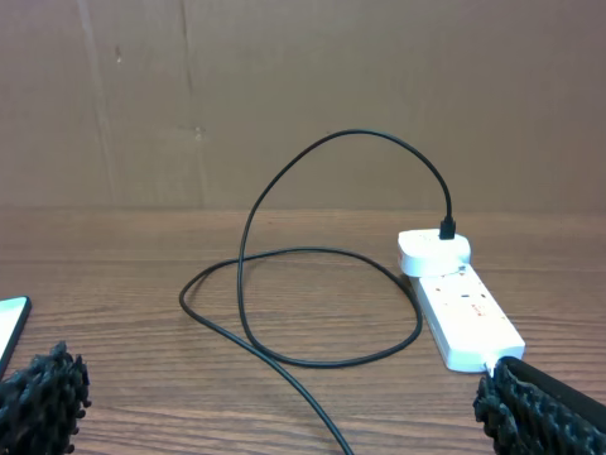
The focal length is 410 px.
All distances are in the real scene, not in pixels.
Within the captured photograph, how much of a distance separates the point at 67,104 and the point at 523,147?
2.206 feet

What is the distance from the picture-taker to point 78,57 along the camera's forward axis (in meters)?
0.57

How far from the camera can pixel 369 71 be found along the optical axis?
564 millimetres

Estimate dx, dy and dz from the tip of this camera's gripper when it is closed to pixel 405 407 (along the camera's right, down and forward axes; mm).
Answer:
(79, 100, 213)

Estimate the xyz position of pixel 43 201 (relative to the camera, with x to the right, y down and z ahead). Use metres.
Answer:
(-0.428, -0.043, 0.660)

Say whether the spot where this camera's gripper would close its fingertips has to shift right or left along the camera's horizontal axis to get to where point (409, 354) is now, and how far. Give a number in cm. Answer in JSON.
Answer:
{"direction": "right", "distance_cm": 9.5}

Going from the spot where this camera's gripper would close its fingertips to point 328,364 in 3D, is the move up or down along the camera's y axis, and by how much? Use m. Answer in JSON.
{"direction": "down", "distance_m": 0.081}

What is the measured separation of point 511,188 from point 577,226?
0.331 ft

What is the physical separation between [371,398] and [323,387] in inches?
1.49

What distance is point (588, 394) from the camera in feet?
1.04

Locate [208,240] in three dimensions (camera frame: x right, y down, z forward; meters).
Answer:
(-0.127, 0.018, 0.550)

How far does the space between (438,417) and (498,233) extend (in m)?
0.34

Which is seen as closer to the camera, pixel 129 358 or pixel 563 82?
pixel 129 358

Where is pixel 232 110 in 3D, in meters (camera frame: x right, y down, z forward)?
(-0.102, -0.169, 0.591)

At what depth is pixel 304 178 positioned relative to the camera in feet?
2.07

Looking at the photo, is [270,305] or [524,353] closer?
[524,353]

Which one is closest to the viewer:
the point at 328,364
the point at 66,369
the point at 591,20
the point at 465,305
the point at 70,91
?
the point at 66,369

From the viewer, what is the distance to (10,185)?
0.65 metres

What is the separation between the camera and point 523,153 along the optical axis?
23.78 inches

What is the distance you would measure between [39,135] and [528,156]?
28.98 inches

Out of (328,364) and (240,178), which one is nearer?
(328,364)

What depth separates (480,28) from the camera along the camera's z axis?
537 millimetres

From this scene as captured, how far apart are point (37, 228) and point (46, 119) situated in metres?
0.16

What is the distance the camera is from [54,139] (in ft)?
2.02

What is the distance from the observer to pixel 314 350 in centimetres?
36.2

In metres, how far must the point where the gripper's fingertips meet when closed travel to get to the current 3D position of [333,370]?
0.26

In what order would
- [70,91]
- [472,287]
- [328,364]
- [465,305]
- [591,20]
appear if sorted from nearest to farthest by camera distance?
[328,364]
[465,305]
[472,287]
[591,20]
[70,91]
